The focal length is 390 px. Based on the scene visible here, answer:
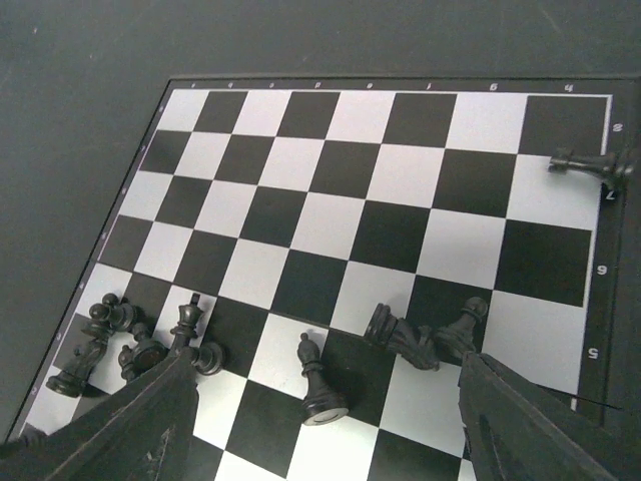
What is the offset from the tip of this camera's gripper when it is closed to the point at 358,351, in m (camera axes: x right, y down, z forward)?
(0.015, 0.013, 0.072)

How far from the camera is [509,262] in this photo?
159mm

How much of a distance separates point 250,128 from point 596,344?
7.81 inches

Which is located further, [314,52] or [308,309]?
[314,52]

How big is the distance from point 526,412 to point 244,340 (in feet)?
0.465

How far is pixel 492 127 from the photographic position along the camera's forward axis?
0.181 metres

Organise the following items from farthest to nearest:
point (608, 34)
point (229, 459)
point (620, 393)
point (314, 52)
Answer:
1. point (314, 52)
2. point (608, 34)
3. point (229, 459)
4. point (620, 393)

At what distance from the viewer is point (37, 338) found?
25.7cm

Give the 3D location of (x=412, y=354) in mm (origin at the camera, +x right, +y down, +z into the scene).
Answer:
(37, 43, 151)

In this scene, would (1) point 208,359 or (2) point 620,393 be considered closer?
(2) point 620,393

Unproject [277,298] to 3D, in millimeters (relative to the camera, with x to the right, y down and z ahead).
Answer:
(-19, 27, 189)

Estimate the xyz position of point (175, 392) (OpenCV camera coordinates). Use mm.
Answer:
(-30, 32, 83)

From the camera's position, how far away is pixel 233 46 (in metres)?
0.289

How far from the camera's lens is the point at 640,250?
0.480ft

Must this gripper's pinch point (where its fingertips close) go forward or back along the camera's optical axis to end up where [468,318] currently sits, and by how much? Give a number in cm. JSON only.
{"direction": "forward", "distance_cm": 5.5}

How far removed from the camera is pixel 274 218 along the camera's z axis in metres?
0.205

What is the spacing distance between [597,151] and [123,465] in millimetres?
194

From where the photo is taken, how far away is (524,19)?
0.213 metres

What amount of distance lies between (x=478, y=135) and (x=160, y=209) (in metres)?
0.181

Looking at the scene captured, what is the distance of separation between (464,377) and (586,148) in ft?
0.418

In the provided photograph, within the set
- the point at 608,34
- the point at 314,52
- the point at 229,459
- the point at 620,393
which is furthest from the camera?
the point at 314,52

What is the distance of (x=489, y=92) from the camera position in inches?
7.40

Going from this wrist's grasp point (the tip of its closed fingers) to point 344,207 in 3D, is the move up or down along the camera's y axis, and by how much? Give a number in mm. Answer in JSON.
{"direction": "up", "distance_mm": 50}

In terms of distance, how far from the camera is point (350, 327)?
0.172 meters

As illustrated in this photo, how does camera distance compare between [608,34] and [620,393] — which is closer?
[620,393]

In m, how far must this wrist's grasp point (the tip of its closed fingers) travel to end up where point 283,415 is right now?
0.086

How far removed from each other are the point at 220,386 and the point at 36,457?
0.446 feet
